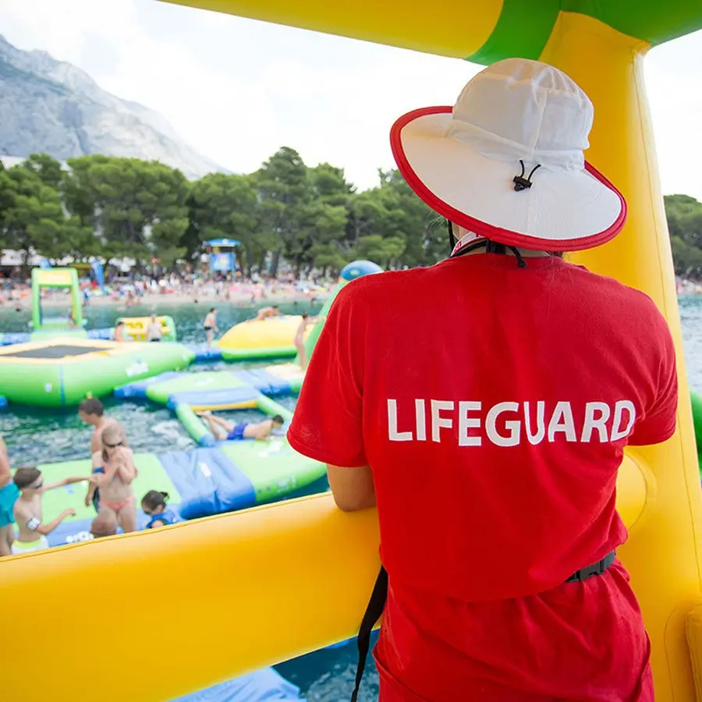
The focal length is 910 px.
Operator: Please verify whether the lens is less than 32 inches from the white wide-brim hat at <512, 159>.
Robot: nope
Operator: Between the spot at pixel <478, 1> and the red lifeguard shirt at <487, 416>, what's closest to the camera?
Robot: That's the red lifeguard shirt at <487, 416>.
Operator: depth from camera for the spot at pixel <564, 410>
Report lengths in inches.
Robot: Close to 51.0 inches.
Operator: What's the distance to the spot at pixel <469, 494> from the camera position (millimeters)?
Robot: It's about 1304 millimeters away.
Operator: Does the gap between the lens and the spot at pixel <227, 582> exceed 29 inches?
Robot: yep
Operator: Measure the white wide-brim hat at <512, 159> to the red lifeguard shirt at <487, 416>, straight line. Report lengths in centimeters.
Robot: It comes to 37.1 centimeters.
